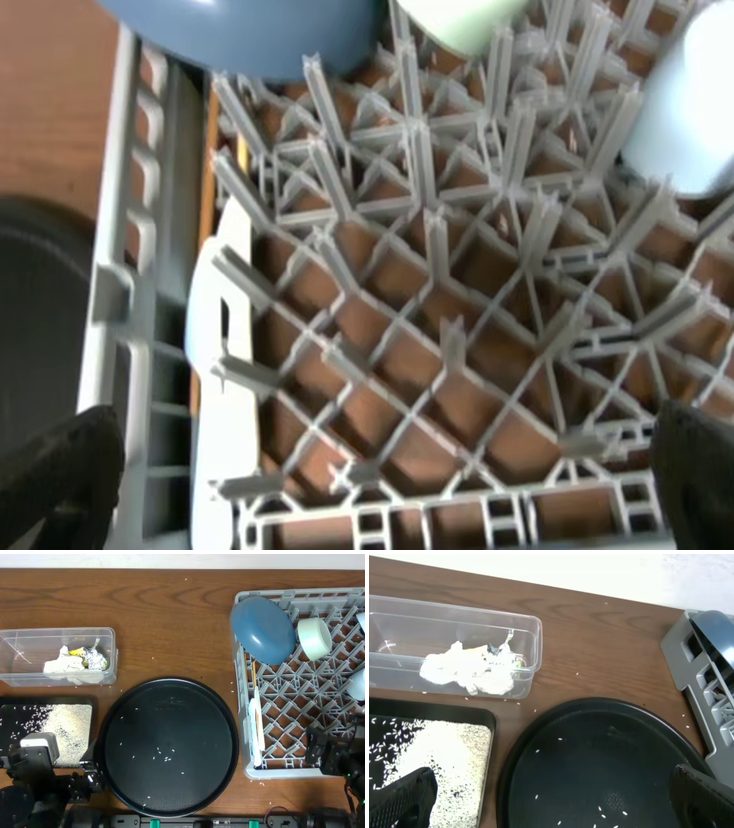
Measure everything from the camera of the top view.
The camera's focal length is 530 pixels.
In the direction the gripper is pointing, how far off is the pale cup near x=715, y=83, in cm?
Approx. 18.1 cm.
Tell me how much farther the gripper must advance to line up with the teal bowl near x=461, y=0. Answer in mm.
Approx. 253 mm.
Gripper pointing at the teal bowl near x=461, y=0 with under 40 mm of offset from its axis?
No.
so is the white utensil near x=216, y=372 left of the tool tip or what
Yes.
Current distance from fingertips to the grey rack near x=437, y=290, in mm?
Approx. 227 mm.
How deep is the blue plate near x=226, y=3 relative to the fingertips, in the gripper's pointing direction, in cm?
Approx. 22.8 cm.
